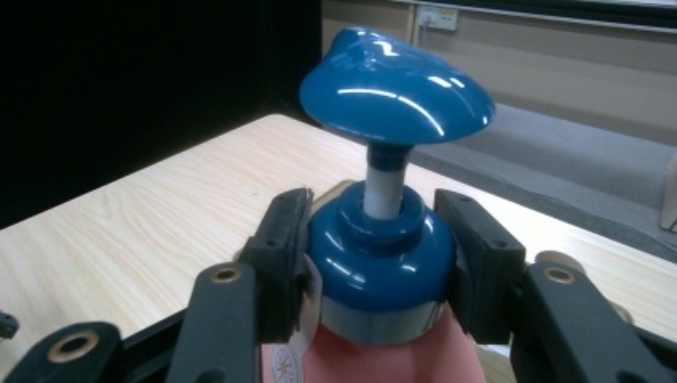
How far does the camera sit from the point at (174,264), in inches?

Approximately 15.0 in.

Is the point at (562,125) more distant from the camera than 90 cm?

Yes.

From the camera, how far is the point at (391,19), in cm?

Looks like 167.8 cm.

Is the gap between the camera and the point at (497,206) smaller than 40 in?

Yes.

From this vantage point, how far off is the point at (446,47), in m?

Approximately 1.603 m.

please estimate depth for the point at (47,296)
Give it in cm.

It's roughly 34.8 cm from the lens.

